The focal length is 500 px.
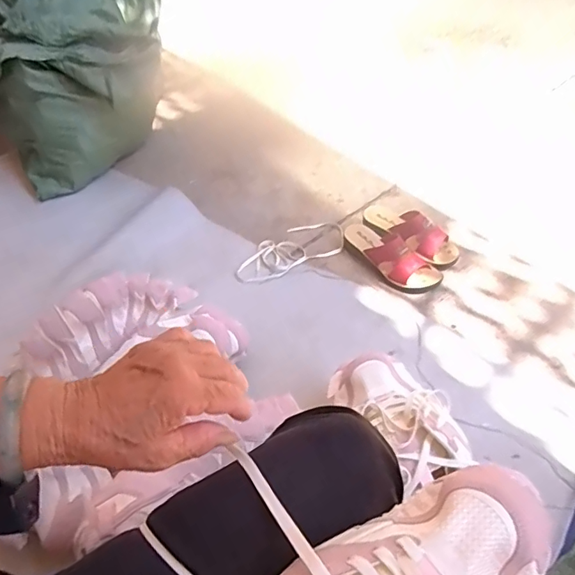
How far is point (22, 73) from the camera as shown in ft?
3.454

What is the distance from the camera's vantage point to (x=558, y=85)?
1552 millimetres

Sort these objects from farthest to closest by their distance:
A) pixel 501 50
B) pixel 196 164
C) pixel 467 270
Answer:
pixel 501 50, pixel 196 164, pixel 467 270

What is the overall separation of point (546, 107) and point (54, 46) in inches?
53.93

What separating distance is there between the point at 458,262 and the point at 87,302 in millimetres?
731

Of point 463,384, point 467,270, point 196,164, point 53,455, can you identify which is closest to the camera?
point 53,455

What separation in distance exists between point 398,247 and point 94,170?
0.782 m

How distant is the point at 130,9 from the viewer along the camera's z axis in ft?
4.202

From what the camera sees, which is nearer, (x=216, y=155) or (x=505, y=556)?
(x=505, y=556)

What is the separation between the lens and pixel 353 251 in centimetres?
107.5

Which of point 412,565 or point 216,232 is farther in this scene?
point 216,232

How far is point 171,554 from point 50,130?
3.557 feet

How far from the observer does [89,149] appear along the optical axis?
1183mm

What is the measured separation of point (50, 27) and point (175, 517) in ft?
3.548

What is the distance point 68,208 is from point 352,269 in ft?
2.300

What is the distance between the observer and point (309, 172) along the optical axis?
1283mm

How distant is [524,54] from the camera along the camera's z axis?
1.684 metres

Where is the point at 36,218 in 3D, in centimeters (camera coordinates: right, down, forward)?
(-60.6, -16.6, 120.8)

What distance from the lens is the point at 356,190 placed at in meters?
1.228

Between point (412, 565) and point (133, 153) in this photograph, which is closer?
point (412, 565)

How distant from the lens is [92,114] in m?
1.122

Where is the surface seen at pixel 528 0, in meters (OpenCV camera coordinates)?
(0.936, -1.112, 1.939)

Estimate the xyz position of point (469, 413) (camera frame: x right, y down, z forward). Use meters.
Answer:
(0.302, 0.210, 0.829)
